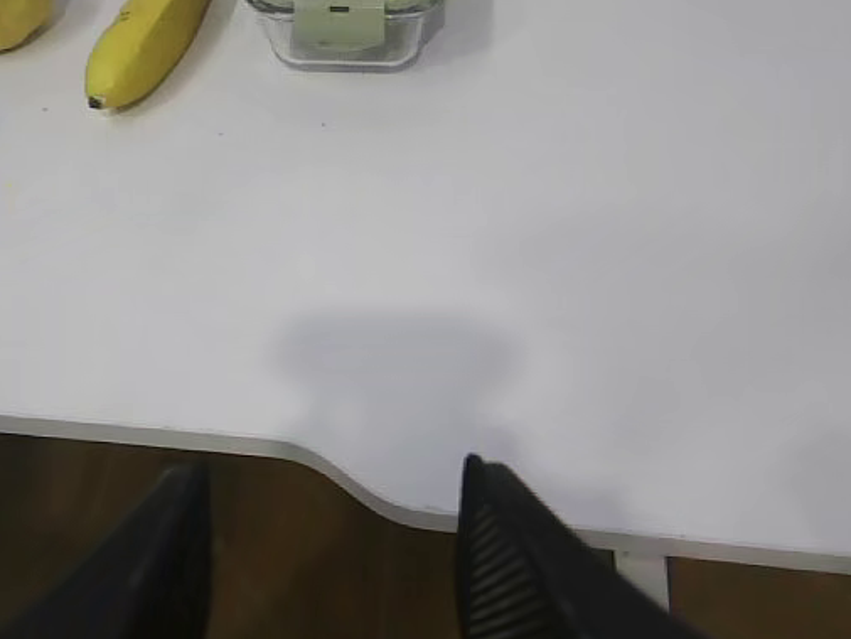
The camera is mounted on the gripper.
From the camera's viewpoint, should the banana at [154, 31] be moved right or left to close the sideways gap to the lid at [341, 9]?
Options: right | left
right
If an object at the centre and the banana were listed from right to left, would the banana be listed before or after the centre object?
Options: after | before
after
